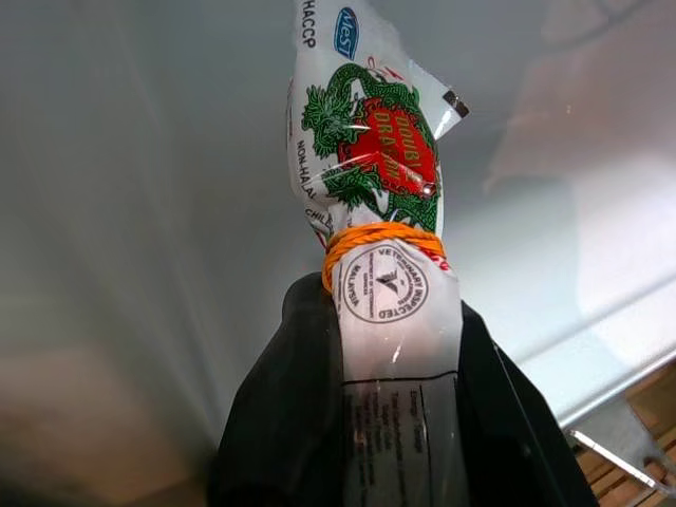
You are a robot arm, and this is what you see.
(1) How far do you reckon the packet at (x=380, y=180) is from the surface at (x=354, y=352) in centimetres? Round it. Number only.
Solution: 3
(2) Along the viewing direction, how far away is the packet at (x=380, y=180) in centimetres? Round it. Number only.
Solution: 8
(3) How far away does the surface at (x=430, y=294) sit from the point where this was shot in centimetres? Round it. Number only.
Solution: 7
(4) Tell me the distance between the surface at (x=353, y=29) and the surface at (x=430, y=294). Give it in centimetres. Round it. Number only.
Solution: 6
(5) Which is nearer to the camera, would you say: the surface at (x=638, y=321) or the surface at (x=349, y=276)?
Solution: surface at (x=349, y=276)
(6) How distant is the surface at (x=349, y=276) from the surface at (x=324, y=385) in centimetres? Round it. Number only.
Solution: 2
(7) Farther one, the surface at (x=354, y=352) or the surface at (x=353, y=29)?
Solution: surface at (x=353, y=29)
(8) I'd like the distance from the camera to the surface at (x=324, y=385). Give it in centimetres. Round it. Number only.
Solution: 6
